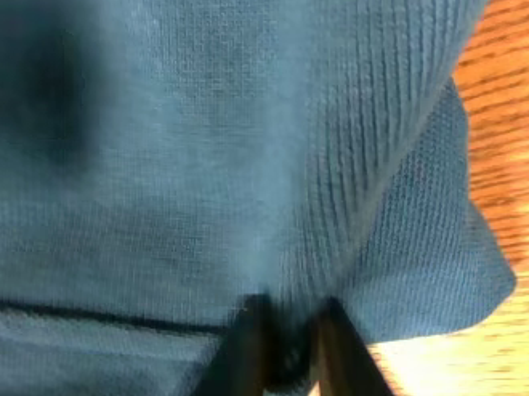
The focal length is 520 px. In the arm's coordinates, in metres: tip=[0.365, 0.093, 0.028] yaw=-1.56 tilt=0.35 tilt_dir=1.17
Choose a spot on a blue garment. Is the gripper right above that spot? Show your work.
Blue garment: pixel (103, 153)
Spot straight below the gripper: (298, 319)
Gap right in the image ≈ -0.064 m
Gap up in the image ≈ 0.015 m
Image right, in the arm's axes = (cos(yaw), sin(yaw)) = (cos(-1.56), sin(-1.56)) = (0.011, -1.000)
Image up, in the arm's axes = (-sin(yaw), cos(yaw)) = (1.000, 0.011)
Move = gap right × image right + gap up × image up = -0.064 × (0.011, -1.000) + 0.015 × (1.000, 0.011) = (0.014, 0.064) m
New position = tip + move = (0.365, 0.093) + (0.014, 0.064) = (0.379, 0.157) m
Length of the move = √(0.014² + 0.064²) = 0.066 m
Lined up (within 0.02 m)? 0.066 ≥ 0.02, so no
